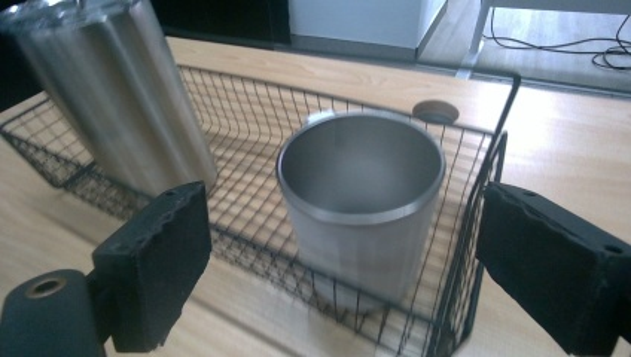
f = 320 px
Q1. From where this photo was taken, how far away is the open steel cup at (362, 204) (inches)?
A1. ~9.6 inches

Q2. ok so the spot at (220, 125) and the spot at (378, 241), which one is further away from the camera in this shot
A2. the spot at (220, 125)

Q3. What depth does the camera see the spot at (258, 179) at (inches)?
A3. ~12.3 inches

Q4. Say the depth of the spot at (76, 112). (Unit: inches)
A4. ~8.4 inches

